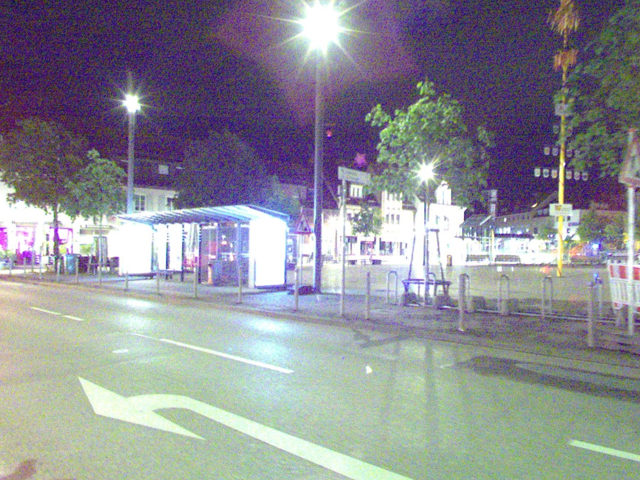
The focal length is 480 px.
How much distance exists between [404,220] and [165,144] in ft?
100

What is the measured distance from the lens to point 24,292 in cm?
1640

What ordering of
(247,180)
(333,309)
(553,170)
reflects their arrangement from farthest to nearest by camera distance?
(247,180) → (553,170) → (333,309)

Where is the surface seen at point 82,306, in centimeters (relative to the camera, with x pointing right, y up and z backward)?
(-599, -163, -1239)

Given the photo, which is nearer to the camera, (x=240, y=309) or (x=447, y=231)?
(x=240, y=309)

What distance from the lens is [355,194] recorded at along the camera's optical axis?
184 ft

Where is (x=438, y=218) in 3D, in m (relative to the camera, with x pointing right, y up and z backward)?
(15.42, 2.76, -62.46)

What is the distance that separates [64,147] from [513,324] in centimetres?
2806

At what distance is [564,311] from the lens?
10.1 metres

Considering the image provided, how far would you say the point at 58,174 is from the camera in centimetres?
2648

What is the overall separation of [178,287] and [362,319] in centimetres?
997

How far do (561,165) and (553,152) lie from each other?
0.71 meters

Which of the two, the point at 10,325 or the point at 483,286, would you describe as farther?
the point at 483,286

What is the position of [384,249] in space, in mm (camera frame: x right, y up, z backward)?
(8631, -1198, -64732)

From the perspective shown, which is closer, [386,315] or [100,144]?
[386,315]

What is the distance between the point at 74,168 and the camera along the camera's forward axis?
2675cm

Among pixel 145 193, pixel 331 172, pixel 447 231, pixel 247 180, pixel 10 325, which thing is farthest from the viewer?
pixel 447 231

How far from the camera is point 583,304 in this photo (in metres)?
11.5

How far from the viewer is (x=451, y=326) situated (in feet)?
28.0

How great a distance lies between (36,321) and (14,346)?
108 inches

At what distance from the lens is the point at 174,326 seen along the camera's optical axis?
912cm

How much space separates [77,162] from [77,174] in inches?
95.0

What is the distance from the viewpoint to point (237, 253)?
18.8 m
